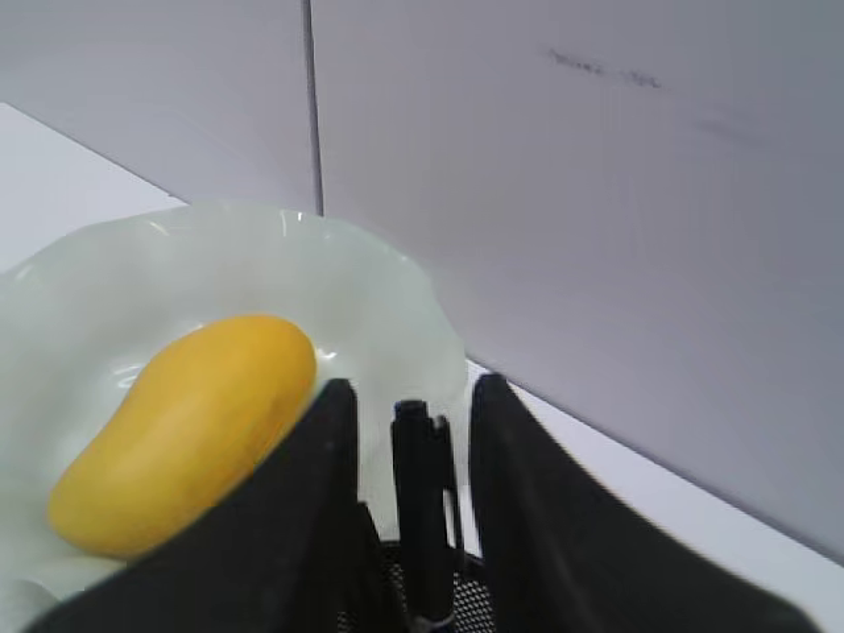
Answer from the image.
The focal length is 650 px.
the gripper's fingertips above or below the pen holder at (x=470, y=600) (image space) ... above
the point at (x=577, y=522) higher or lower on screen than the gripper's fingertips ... lower
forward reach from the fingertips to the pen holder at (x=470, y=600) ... 5 centimeters
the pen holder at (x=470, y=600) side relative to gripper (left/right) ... right
